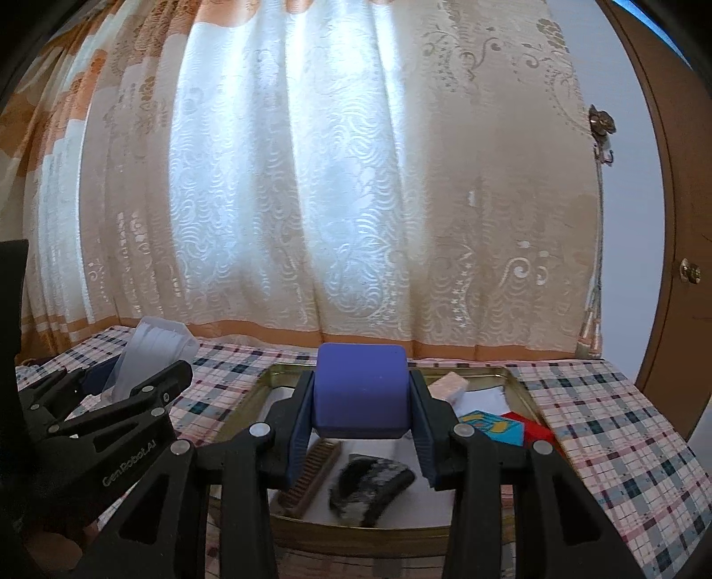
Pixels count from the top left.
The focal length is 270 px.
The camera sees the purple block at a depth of 10.4 centimetres.
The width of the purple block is 3.8 centimetres.
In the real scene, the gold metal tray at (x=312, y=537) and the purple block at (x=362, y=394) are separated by 11.1 centimetres, point to point.
